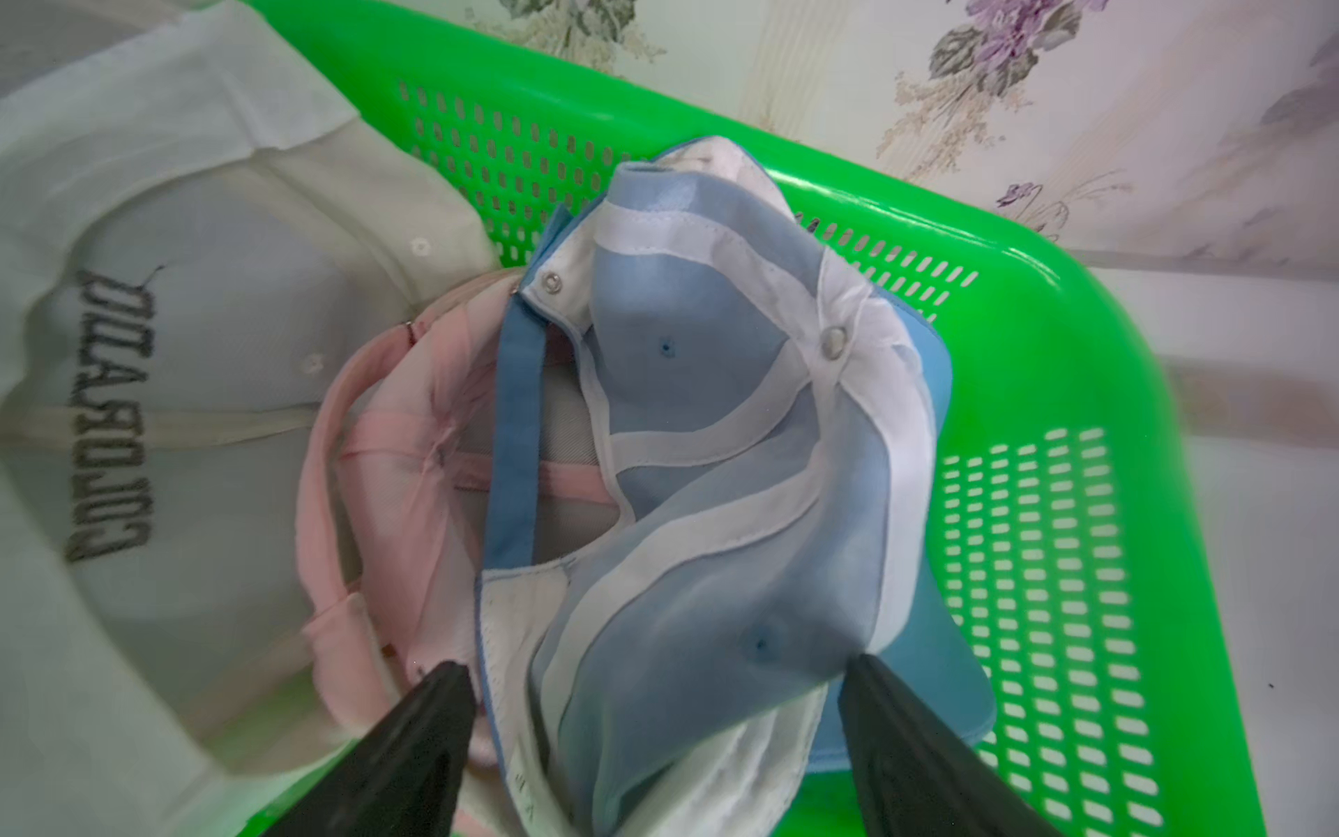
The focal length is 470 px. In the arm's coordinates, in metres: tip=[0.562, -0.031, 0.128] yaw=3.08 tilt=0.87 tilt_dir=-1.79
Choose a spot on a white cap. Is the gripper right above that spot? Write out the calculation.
White cap: pixel (181, 218)
Spot straight below the gripper: (661, 678)
Error right in the image ≈ -0.137 m
Error up in the image ≈ 0.113 m
Image right, in the arm's axes = (cos(yaw), sin(yaw)) = (cos(3.08), sin(3.08)) = (-0.998, 0.062)
Image up, in the arm's axes = (-sin(yaw), cos(yaw)) = (-0.062, -0.998)
Move = error right × image right + error up × image up = -0.137 × (-0.998, 0.062) + 0.113 × (-0.062, -0.998) = (0.130, -0.121) m
Target = tip + move = (0.562, -0.031) + (0.130, -0.121) = (0.692, -0.152) m
Length of the move = √(0.130² + (-0.121)²) = 0.178 m
Lined up (within 0.02 m)? 0.178 ≥ 0.02, so no
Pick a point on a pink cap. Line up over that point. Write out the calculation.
Pink cap: pixel (390, 450)
Spot straight below the gripper: (661, 678)
Error right in the image ≈ -0.079 m
Error up in the image ≈ 0.058 m
Image right, in the arm's axes = (cos(yaw), sin(yaw)) = (cos(3.08), sin(3.08)) = (-0.998, 0.062)
Image up, in the arm's axes = (-sin(yaw), cos(yaw)) = (-0.062, -0.998)
Move = error right × image right + error up × image up = -0.079 × (-0.998, 0.062) + 0.058 × (-0.062, -0.998) = (0.075, -0.063) m
Target = tip + move = (0.562, -0.031) + (0.075, -0.063) = (0.637, -0.094) m
Length of the move = √(0.075² + (-0.063)²) = 0.098 m
Lined up before the move (within 0.02 m)? 0.098 ≥ 0.02, so no
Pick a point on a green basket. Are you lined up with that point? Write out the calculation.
Green basket: pixel (1086, 291)
Spot straight below the gripper: (661, 678)
Error right in the image ≈ 0.180 m
Error up in the image ≈ 0.124 m
Image right, in the arm's axes = (cos(yaw), sin(yaw)) = (cos(3.08), sin(3.08)) = (-0.998, 0.062)
Image up, in the arm's axes = (-sin(yaw), cos(yaw)) = (-0.062, -0.998)
Move = error right × image right + error up × image up = 0.180 × (-0.998, 0.062) + 0.124 × (-0.062, -0.998) = (-0.187, -0.113) m
Target = tip + move = (0.562, -0.031) + (-0.187, -0.113) = (0.375, -0.144) m
Length of the move = √((-0.187)² + (-0.113)²) = 0.218 m
Lined up (within 0.02 m)? 0.218 ≥ 0.02, so no
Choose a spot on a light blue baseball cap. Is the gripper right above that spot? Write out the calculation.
Light blue baseball cap: pixel (724, 436)
Spot straight below the gripper: (661, 678)
Error right in the image ≈ 0.027 m
Error up in the image ≈ 0.062 m
Image right, in the arm's axes = (cos(yaw), sin(yaw)) = (cos(3.08), sin(3.08)) = (-0.998, 0.062)
Image up, in the arm's axes = (-sin(yaw), cos(yaw)) = (-0.062, -0.998)
Move = error right × image right + error up × image up = 0.027 × (-0.998, 0.062) + 0.062 × (-0.062, -0.998) = (-0.031, -0.060) m
Target = tip + move = (0.562, -0.031) + (-0.031, -0.060) = (0.531, -0.091) m
Length of the move = √((-0.031)² + (-0.060)²) = 0.068 m
Lined up (within 0.02 m)? 0.068 ≥ 0.02, so no
